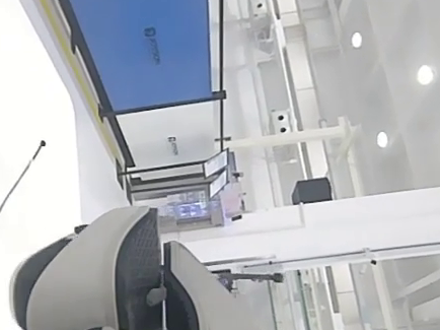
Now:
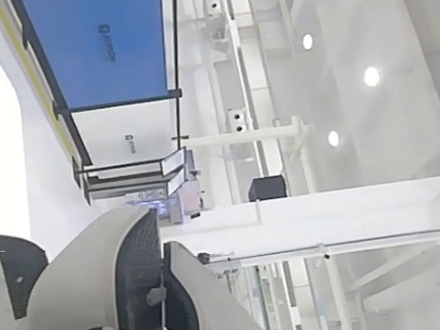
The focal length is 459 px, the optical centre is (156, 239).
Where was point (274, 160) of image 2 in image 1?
[319, 162]
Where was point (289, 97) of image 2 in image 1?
[336, 98]
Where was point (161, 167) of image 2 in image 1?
[204, 168]
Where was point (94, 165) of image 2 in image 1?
[137, 166]
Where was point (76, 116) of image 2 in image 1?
[121, 118]
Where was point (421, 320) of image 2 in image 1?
out of view
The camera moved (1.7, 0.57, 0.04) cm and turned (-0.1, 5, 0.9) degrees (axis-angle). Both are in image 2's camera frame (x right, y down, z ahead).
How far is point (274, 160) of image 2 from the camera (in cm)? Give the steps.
Match in image 1: (319, 162)
Lens distortion: small
Corrected for the turn = (319, 162) rotated by (0.1, -5, -0.9) degrees = (274, 161)
Parallax in y = 161 - 160 = 1 px, too small to triangulate
Depth by eye ≈ 527.4 cm
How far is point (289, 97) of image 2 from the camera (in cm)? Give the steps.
Match in image 1: (336, 98)
Lens distortion: small
Corrected for the turn = (336, 98) rotated by (0.1, -5, -0.9) degrees = (289, 99)
Parallax in y = 99 - 97 = 2 px, too small to triangulate
Depth by eye ≈ 513.7 cm
